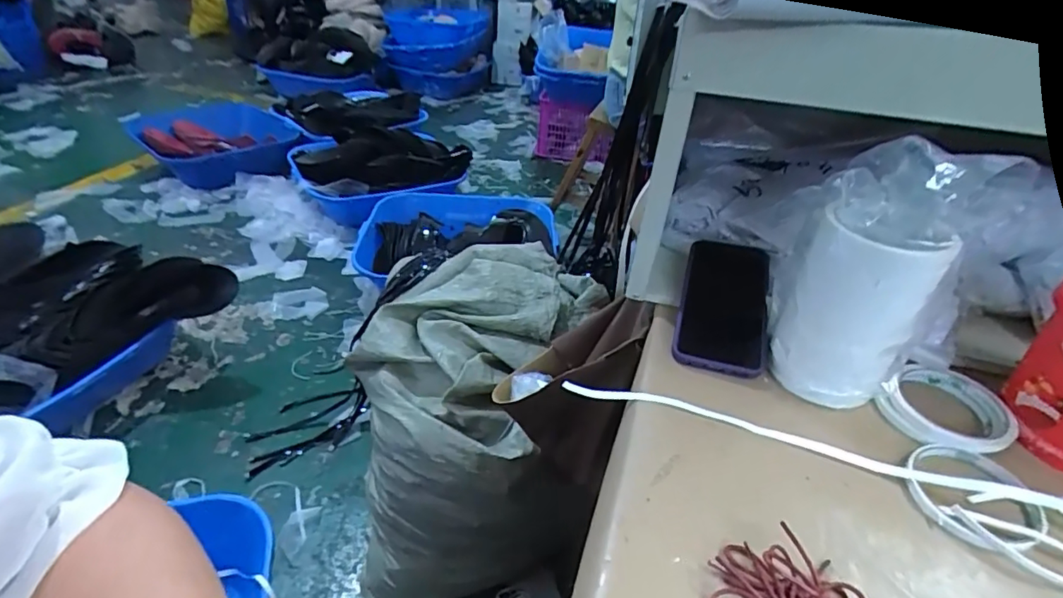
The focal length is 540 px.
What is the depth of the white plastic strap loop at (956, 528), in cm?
38.5
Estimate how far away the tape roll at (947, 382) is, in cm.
43.7
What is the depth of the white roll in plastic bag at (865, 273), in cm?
42.3
